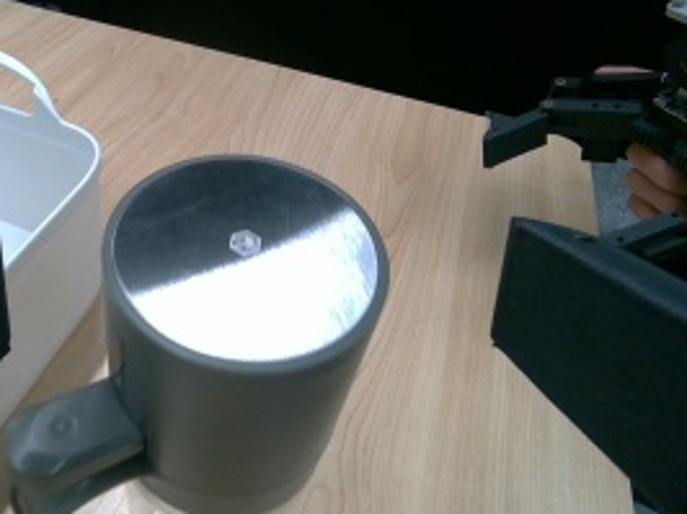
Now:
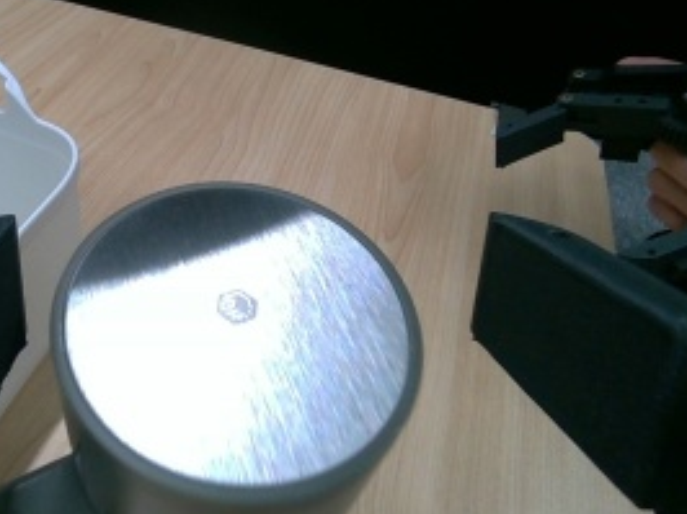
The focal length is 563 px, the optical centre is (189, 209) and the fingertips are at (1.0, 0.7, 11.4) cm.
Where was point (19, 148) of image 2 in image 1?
[43, 148]
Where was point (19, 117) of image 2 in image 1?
[45, 119]
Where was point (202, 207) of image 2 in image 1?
[218, 176]
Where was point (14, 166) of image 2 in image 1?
[37, 166]
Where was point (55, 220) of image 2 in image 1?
[77, 214]
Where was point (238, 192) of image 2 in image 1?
[252, 163]
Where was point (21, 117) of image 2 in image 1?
[48, 119]
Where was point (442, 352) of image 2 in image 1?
[435, 338]
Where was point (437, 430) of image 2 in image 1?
[429, 407]
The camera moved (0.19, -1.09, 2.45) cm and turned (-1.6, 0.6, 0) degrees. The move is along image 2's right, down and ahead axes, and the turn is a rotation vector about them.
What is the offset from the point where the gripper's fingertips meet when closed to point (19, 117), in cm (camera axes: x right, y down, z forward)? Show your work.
Match in image 1: (45, 119)
Lens distortion: small
Corrected for the turn = (45, 119) rotated by (1.6, -0.6, 0) degrees = (38, 103)
Shift in x = 38 - 19 = 19 px
Pixels from centre = 38 - 189 = -151 px
Depth = (focal length * move right - pixels from centre * move ahead) / shift = (563 * 0.19 - (-151) * 2.45) / 19 = (106.97 - (-369.95)) / 19 = 476.92 / 19 = 25.1 cm
Right of the camera = (x - centre x) * depth / focal length = (19 - 189) * 25.1 / 563 = -7.6 cm
Down from the camera = (y - centre y) * depth / focal length = (117 - 209) * 25.1 / 563 = -4.1 cm
From the fingertips = (right, down, depth) - fingertips = (-7.6, -4.1, 25.1) - (1.0, 0.7, 11.4) = (-8.6, -4.8, 13.7) cm
If I closed now, would that point be between the fingertips? no
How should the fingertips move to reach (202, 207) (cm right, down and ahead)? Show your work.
Match in image 1: (218, 176)
Lens distortion: small
Corrected for the turn = (218, 176) rotated by (1.6, -0.6, 0) degrees = (212, 160)
Shift in y = 160 - 207 = -47 px
Pixels from centre = 160 - 209 = -49 px
Depth = (focal length * move down - pixels from centre * move ahead) / shift = (563 * (-1.09) - (-49) * 2.45) / (-47) = (-613.67 - (-120.05)) / (-47) = -493.62 / (-47) = 10.5 cm
Right of the camera = (x - centre x) * depth / focal length = (202 - 189) * 10.5 / 563 = 0.2 cm
Down from the camera = (y - centre y) * depth / focal length = (207 - 209) * 10.5 / 563 = 0.0 cm
From the fingertips = (right, down, depth) - fingertips = (0.2, 0.0, 10.5) - (1.0, 0.7, 11.4) = (-0.8, -0.7, -0.9) cm
If I closed now, would that point be between the fingertips? yes
